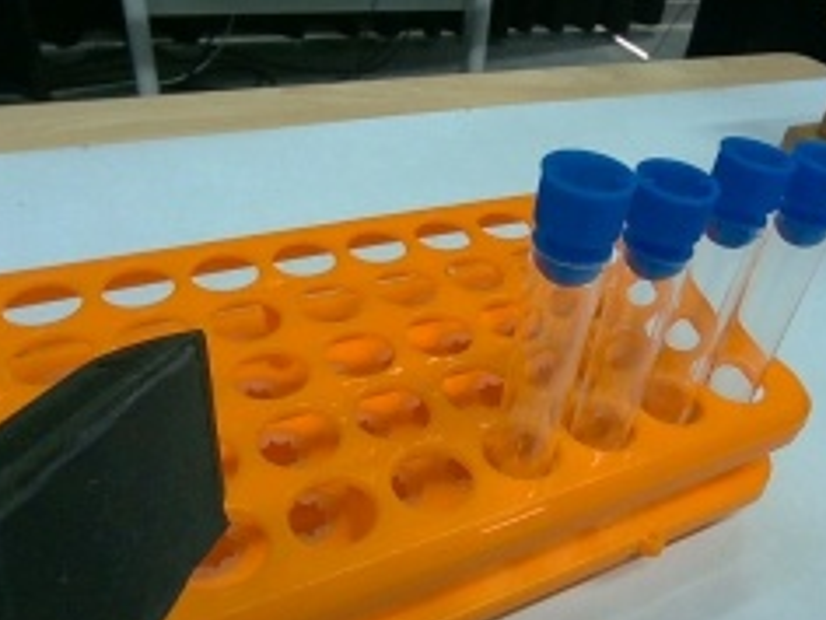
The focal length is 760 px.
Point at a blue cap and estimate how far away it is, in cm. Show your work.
Position in the image: (586, 183)
Edge pixels: (553, 281), (595, 155)
Size in the image = √((595 - 553)² + (281 - 155)²) = 133 px
Physical size ≈ 2.3 cm
Depth = focal length · physical size / size in the image = 760 · 2.3 / 133 = 13.1 cm
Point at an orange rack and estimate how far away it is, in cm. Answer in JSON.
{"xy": [390, 544], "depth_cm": 15.2}
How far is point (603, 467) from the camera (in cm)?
17.7
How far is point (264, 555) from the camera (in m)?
0.147
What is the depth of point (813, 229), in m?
0.170
